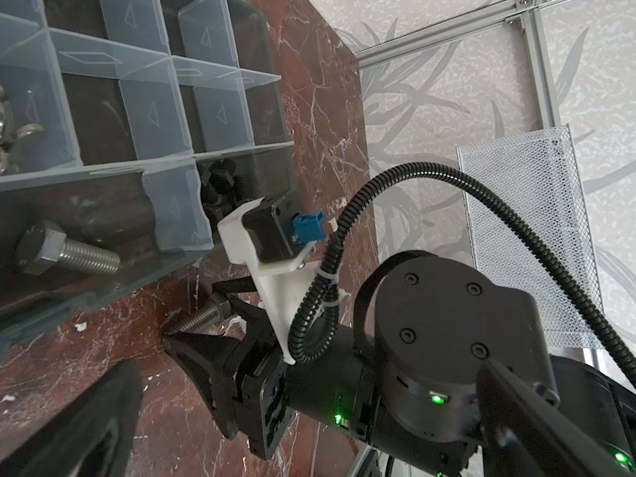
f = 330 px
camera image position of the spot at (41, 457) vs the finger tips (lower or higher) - lower
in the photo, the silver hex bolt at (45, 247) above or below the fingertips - above
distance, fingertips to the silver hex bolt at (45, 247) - 6.3 inches
